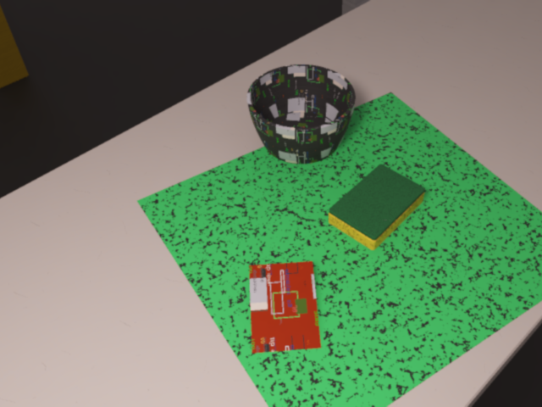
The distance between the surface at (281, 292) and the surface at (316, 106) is 13.4 inches.
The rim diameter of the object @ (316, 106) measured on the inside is 5.6 inches.
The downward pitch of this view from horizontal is 47 degrees.
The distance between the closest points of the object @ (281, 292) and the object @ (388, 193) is 2.7 inches.
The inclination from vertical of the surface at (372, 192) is 90 degrees.
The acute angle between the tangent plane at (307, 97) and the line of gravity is 16 degrees.
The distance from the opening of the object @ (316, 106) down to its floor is 2.8 inches.
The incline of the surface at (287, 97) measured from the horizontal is 74 degrees.
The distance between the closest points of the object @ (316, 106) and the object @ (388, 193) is 2.7 inches.
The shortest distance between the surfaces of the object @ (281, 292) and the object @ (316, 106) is 6.9 inches.
